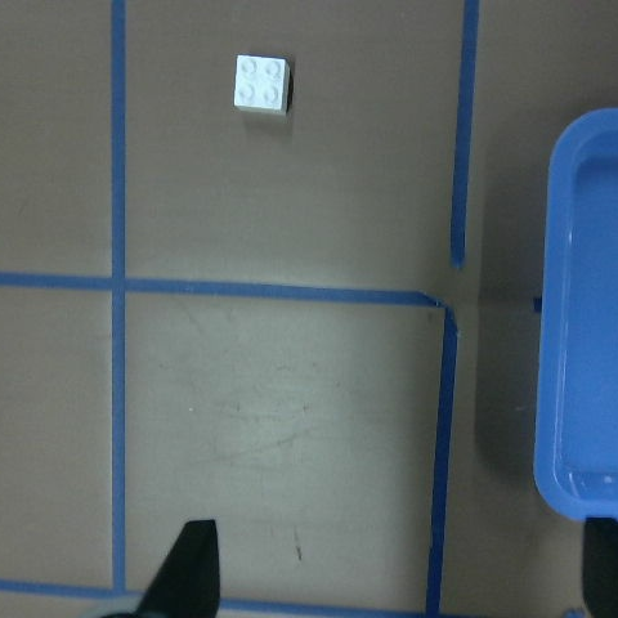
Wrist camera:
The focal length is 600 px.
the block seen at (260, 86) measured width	0.034 m
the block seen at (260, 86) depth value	0.397 m
